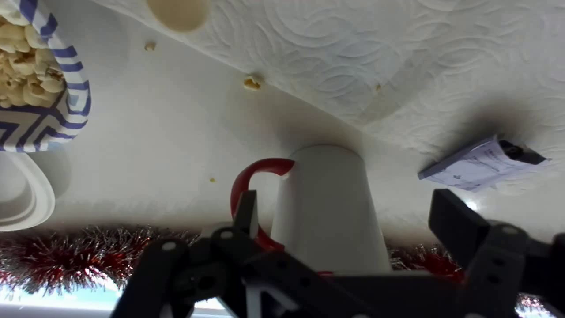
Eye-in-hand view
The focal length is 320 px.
farther from camera (the point at (x=458, y=64) vs the point at (x=217, y=174)): the point at (x=217, y=174)
the point at (x=440, y=214) z distance from camera: 150 mm
the point at (x=272, y=200) → the point at (x=404, y=134) length: 140 mm
